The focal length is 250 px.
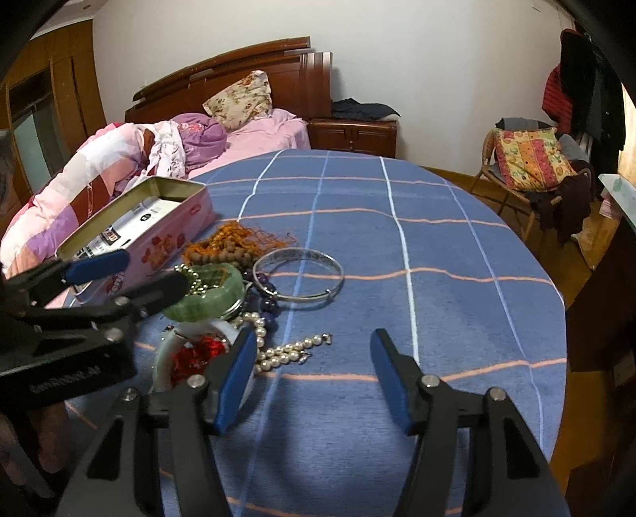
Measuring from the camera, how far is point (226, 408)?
6.9 cm

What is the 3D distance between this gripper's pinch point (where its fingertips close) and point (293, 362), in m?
0.036

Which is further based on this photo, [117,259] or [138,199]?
[138,199]

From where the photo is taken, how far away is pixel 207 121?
91.4 cm

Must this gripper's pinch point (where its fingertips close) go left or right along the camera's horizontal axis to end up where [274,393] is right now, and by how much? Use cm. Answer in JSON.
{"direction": "left", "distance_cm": 2.3}

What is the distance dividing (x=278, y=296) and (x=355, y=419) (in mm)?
100

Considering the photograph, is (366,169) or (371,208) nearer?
(371,208)

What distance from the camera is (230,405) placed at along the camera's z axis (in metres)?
0.073

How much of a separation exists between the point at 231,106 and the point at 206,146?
21.76 inches

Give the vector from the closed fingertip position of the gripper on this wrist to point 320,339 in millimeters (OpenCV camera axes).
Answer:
(6, 9, 31)

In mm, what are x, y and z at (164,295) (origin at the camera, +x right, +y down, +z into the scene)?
(-76, 13, 112)

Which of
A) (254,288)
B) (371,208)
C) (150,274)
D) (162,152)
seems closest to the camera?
(254,288)

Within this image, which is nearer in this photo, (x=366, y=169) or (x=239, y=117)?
(x=366, y=169)

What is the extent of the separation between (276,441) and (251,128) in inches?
57.68

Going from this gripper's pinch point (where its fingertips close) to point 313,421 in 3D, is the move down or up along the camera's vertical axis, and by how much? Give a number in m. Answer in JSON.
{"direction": "down", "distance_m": 0.050}

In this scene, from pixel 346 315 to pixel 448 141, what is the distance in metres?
1.896

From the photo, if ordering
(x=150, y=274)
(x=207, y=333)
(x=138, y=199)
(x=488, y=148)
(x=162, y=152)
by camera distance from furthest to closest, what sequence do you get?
(x=488, y=148) > (x=162, y=152) > (x=138, y=199) > (x=150, y=274) > (x=207, y=333)

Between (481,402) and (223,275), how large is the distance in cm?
17.7

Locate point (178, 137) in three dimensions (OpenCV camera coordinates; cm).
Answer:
(-55.6, -57.0, 80.7)

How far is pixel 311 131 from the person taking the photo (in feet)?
4.307

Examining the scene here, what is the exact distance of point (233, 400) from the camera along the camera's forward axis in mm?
76

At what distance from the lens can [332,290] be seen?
187mm

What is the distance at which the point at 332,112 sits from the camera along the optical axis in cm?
132.2

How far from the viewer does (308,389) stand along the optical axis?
0.138 m

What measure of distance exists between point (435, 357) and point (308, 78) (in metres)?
1.637

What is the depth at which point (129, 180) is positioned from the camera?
0.706 m

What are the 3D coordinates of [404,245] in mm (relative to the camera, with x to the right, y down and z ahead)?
(87, -24, 212)
